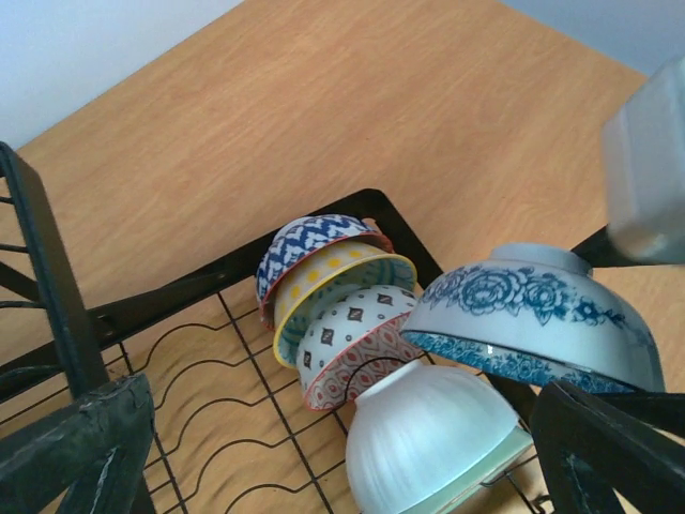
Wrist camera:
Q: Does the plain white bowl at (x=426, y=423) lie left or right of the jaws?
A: right
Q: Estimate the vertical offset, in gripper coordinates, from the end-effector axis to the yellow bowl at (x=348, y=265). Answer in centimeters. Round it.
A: 5 down
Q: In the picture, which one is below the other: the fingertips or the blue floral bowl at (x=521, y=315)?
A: the fingertips
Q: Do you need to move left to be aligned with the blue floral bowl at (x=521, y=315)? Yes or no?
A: no
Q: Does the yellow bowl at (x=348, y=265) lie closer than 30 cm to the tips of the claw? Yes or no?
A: yes
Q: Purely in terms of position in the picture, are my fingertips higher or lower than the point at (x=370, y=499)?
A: higher
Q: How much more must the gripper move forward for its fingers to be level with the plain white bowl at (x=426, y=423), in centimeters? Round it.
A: 10
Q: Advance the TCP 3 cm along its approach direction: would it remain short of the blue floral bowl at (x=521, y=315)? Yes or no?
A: yes
